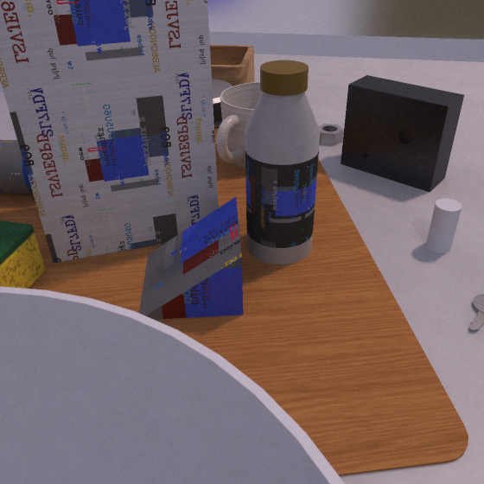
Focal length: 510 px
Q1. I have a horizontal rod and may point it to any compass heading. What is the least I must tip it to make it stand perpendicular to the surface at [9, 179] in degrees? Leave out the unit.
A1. 0

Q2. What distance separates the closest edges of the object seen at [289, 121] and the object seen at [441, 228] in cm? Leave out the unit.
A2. 8.8

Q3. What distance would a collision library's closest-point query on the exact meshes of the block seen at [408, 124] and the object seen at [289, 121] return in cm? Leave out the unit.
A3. 12.6

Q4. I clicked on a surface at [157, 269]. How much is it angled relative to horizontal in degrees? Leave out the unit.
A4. 35

